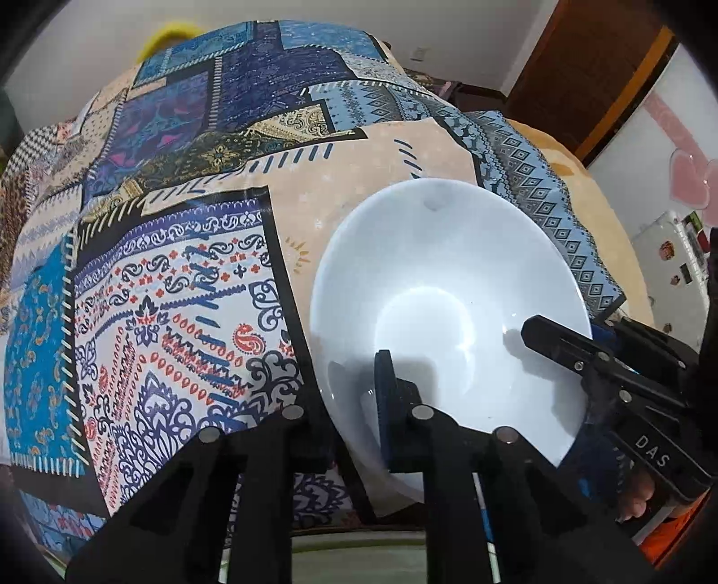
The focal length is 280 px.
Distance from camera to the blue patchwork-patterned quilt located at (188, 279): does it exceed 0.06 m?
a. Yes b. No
a
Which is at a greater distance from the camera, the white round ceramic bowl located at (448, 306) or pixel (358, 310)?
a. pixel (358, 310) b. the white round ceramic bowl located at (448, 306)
b
